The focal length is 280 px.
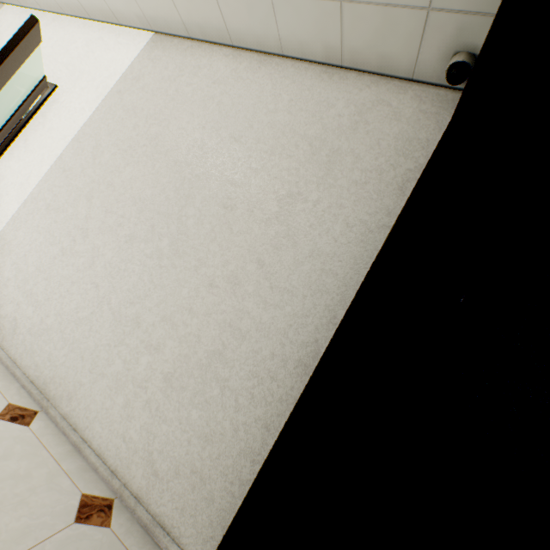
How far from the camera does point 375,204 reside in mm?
1609

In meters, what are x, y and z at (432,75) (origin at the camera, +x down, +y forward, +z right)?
(-1.23, 1.69, 0.97)

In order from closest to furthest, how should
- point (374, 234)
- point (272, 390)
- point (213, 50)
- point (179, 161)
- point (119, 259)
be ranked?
point (272, 390) → point (374, 234) → point (119, 259) → point (179, 161) → point (213, 50)

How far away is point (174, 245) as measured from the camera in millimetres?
1875

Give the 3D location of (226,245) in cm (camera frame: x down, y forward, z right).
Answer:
(-19, 177, -31)

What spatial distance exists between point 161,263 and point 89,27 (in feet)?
10.3

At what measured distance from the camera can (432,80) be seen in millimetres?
1721

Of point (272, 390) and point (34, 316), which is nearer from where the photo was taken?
point (272, 390)

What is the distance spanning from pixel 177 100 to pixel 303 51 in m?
1.08

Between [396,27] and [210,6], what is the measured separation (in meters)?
1.44

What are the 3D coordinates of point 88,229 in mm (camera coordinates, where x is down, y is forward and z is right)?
(-354, 2115, -1431)

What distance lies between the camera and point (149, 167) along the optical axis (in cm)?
215

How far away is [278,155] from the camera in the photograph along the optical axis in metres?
1.88

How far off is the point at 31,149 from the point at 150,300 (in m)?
2.18

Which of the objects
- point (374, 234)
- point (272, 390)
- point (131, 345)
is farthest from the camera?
point (131, 345)

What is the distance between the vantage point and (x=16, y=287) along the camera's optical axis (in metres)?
2.12

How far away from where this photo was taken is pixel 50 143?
256 cm

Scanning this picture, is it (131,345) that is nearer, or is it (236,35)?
(131,345)

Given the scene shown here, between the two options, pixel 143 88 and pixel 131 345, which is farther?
pixel 143 88

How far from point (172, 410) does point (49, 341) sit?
42.5 inches

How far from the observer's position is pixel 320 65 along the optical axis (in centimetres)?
203

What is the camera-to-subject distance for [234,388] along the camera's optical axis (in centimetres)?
150

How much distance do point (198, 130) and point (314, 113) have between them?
2.93ft
